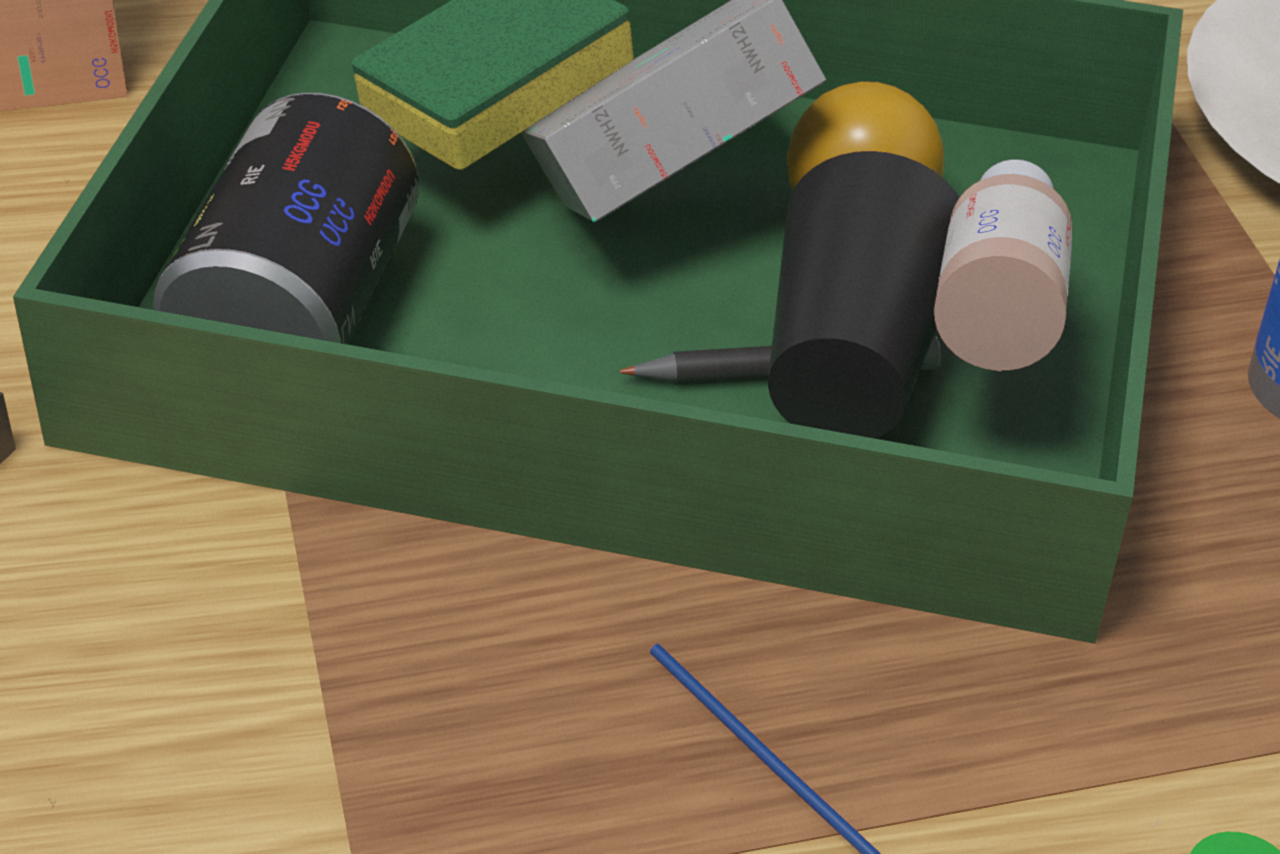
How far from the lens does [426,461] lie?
2.725 feet

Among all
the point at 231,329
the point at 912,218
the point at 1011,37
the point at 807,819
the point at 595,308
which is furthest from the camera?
the point at 1011,37

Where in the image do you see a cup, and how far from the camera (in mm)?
(857, 291), 842 mm

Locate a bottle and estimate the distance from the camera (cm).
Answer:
(1005, 269), 81.0 cm

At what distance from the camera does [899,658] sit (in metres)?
0.81

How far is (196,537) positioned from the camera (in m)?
0.84

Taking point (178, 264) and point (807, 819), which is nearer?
point (807, 819)

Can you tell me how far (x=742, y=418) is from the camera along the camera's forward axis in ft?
2.58

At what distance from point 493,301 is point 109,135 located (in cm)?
20.8

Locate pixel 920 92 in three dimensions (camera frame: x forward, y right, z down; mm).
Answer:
(1028, 126, -150)

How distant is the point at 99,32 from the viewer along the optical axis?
1010mm

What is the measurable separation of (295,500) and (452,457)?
0.07 m

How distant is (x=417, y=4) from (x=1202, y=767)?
0.51 m

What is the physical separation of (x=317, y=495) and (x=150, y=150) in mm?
163

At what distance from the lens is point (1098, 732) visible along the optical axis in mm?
787

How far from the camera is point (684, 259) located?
3.146 ft

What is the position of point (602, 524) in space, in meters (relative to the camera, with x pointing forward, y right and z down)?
(0.832, -0.014, 0.035)

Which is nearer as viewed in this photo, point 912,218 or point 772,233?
point 912,218

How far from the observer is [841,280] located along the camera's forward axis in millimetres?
846
